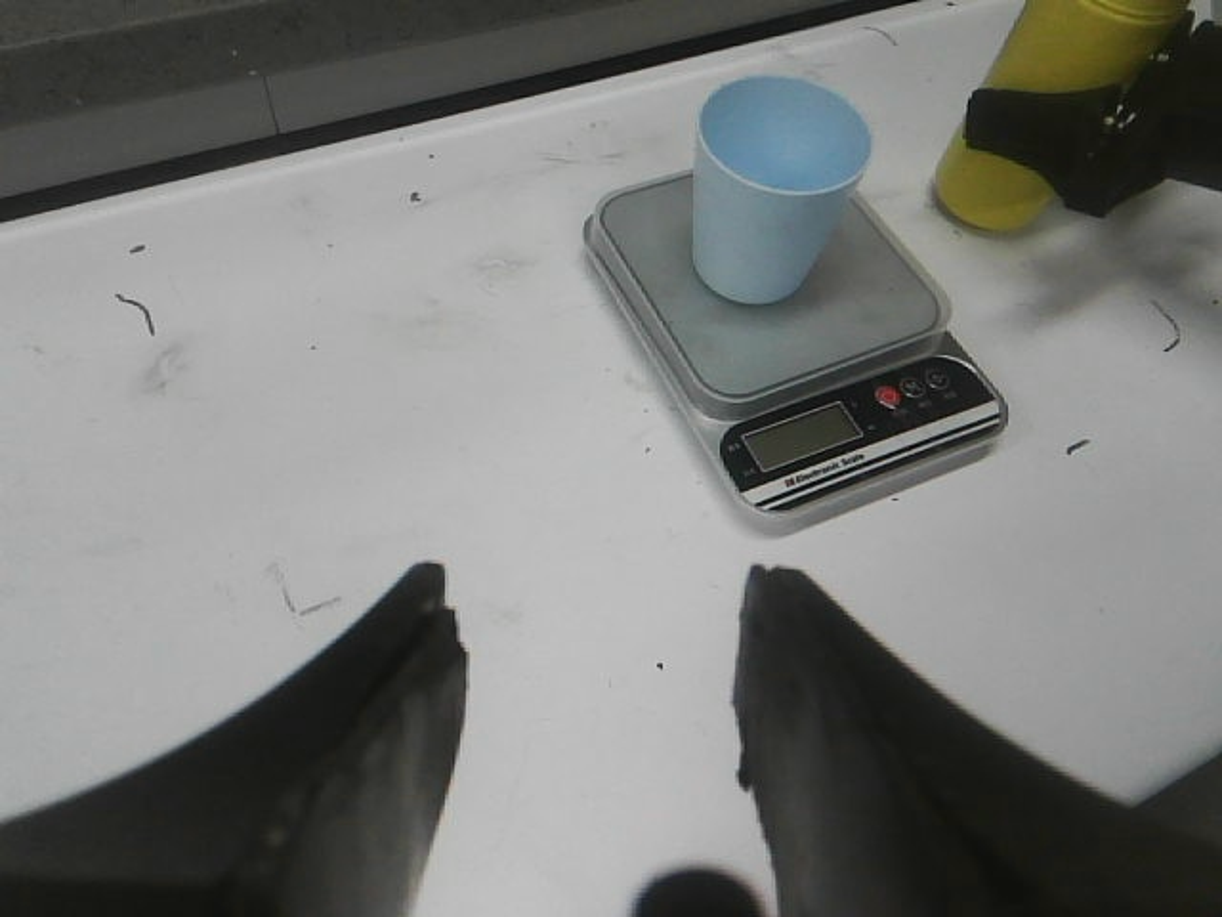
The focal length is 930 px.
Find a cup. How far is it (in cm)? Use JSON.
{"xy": [783, 144], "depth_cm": 43.3}
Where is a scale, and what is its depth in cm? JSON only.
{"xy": [833, 396], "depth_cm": 44.3}
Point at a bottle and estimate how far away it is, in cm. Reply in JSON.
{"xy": [1066, 46], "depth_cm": 44.0}
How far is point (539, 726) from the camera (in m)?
0.369
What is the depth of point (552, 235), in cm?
52.3
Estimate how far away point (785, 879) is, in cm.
10.2
